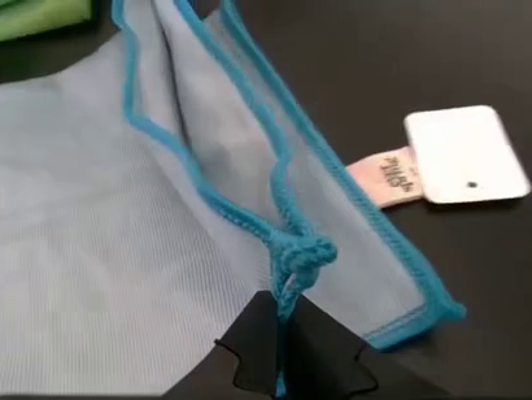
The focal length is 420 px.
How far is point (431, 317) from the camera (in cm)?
13.1
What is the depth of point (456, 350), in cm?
12.8
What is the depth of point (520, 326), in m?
0.13
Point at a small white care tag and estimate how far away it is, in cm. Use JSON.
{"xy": [469, 164], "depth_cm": 16.0}
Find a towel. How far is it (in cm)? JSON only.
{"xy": [145, 192], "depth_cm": 17.7}
